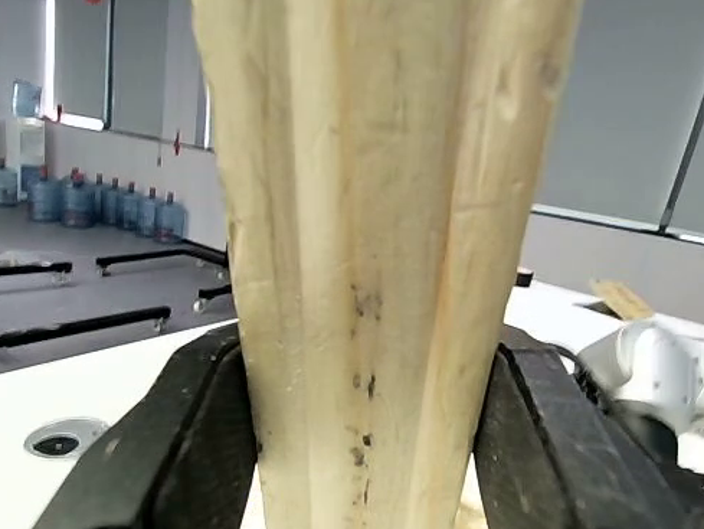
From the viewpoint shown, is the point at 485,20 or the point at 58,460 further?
the point at 58,460

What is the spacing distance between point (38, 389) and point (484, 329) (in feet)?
1.55

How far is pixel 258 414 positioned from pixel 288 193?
4.1cm

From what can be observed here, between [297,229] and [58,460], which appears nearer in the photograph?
[297,229]

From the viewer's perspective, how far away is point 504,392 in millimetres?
68

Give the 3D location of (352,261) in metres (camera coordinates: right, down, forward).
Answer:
(0.000, 0.000, 0.062)

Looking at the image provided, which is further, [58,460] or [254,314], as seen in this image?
[58,460]

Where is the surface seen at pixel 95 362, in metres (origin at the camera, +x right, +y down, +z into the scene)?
(-0.268, 0.104, 0.471)

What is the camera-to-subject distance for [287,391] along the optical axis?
72 millimetres

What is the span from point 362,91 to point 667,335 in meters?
0.29

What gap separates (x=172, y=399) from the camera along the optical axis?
6.5 cm

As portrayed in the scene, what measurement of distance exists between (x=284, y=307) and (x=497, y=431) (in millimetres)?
40

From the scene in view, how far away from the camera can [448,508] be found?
8.3 cm

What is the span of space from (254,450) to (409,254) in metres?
0.05

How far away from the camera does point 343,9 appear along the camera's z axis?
5.1 cm

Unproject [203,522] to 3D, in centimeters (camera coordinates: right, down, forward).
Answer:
(-2.1, 3.7, 6.2)

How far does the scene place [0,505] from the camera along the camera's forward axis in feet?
0.92

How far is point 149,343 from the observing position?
53.2 centimetres

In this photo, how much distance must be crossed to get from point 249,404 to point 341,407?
0.02 m

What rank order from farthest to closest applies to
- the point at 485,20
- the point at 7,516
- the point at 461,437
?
the point at 7,516 > the point at 461,437 > the point at 485,20

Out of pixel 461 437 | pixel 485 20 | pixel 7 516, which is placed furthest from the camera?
pixel 7 516

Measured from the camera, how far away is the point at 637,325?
26.9 cm

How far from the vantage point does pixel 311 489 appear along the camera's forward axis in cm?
8.1
